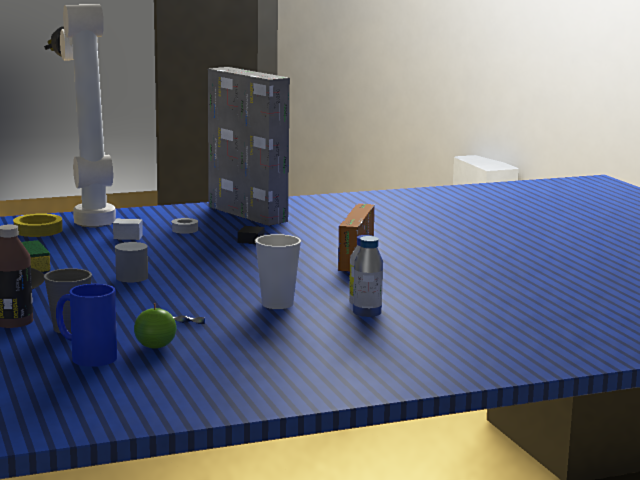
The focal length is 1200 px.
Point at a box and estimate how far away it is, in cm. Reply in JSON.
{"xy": [248, 144], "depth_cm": 255.5}
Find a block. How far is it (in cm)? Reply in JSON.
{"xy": [127, 229], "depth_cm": 242.1}
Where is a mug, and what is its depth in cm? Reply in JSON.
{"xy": [90, 324], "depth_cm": 173.7}
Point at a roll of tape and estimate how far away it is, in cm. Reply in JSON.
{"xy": [38, 225], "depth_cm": 242.8}
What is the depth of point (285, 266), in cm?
199.7
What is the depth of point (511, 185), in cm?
297.2
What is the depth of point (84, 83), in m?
2.48
